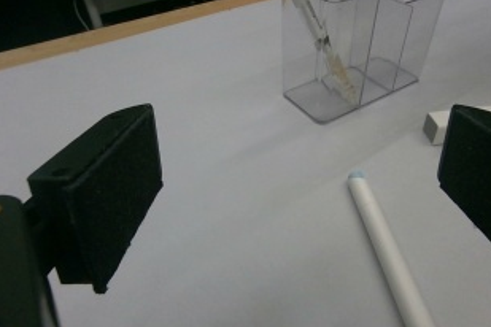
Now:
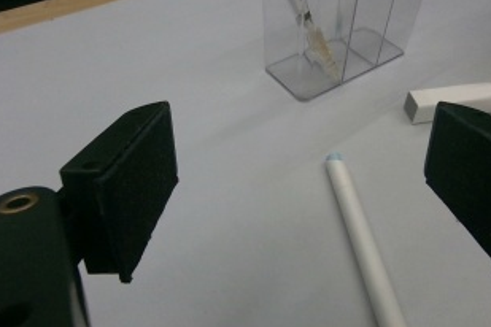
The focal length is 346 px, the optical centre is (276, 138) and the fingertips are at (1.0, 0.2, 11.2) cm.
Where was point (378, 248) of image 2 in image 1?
[407, 267]
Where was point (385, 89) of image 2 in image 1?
[402, 113]
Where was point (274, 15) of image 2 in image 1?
[292, 41]
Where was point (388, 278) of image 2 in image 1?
[421, 296]
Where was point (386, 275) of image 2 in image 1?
[419, 293]
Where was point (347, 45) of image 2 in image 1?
[363, 72]
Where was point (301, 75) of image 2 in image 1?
[319, 99]
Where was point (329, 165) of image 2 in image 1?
[351, 183]
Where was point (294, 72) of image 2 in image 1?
[312, 96]
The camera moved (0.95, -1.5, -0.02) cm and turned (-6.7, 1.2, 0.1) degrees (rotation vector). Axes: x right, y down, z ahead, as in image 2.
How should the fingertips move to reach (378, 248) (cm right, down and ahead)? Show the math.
In image 1: (407, 267)
Lens distortion: small
Without the rotation = (407, 267) rotated by (6.7, -1.2, -0.1) degrees = (395, 222)
Parallax in y = 222 - 248 = -26 px
Pixels from centre = 222 - 138 = 84 px
Depth = (focal length × move down - pixels from centre × move ahead) / parallax = (346 × (-1.5) - 84 × (-0.02)) / (-26) = (-519 - (-1.68)) / (-26) = -517.32 / (-26) = 19.9 cm
Right of the camera = (x - centre x) × depth / focal length = (378 - 276) × 19.9 / 346 = 5.9 cm
Down from the camera = (y - centre y) × depth / focal length = (248 - 138) × 19.9 / 346 = 6.3 cm
From the fingertips = (right, down, depth) - fingertips = (5.9, 6.3, 19.9) - (1.0, 0.2, 11.2) = (4.9, 6.1, 8.7) cm
If I closed now, would that point be between the fingertips? no
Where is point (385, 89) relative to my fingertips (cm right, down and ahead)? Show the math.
In image 1: (402, 113)
Lens distortion: small
Without the rotation = (402, 113) rotated by (6.7, -1.2, -0.1) degrees = (396, 72)
Parallax in y = 72 - 89 = -17 px
Pixels from centre = 72 - 138 = -66 px
Depth = (focal length × move down - pixels from centre × move ahead) / parallax = (346 × (-1.5) - (-66) × (-0.02)) / (-17) = (-519 - 1.32) / (-17) = -520.32 / (-17) = 30.6 cm
Right of the camera = (x - centre x) × depth / focal length = (385 - 276) × 30.6 / 346 = 9.6 cm
Down from the camera = (y - centre y) × depth / focal length = (89 - 138) × 30.6 / 346 = -4.3 cm
From the fingertips = (right, down, depth) - fingertips = (9.6, -4.3, 30.6) - (1.0, 0.2, 11.2) = (8.6, -4.5, 19.4) cm
If I closed now, would that point be between the fingertips? no
